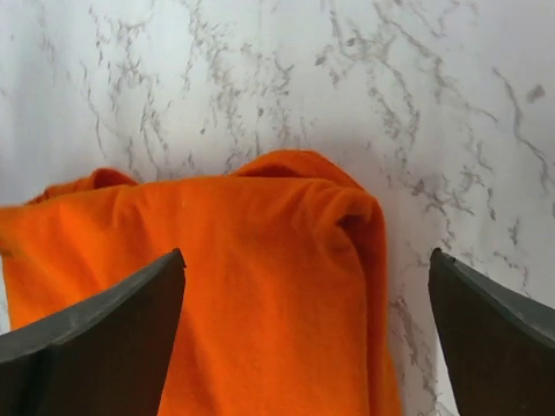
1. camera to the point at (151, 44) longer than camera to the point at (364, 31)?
Yes
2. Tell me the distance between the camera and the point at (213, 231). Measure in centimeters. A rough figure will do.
18
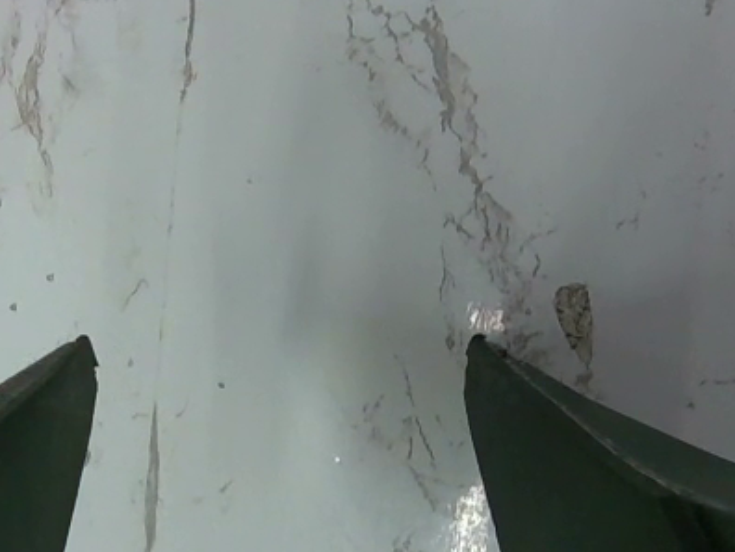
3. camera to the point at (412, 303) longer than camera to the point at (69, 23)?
No
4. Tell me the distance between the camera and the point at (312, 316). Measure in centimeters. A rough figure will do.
18
